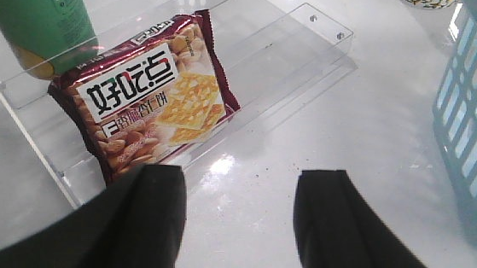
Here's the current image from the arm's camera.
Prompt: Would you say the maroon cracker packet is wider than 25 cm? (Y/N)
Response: N

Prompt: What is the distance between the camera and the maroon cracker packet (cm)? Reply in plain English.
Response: Approximately 35.5 cm.

